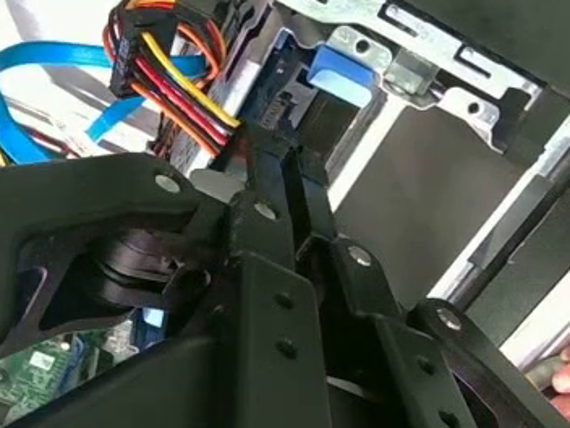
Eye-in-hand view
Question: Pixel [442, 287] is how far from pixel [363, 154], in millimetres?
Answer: ~46 mm

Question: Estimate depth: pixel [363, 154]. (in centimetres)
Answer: ~18.5 cm

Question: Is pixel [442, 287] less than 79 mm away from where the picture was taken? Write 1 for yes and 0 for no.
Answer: 0

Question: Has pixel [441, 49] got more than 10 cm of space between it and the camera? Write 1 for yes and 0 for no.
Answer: 1

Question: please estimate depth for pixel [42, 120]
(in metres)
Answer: ~0.327 m

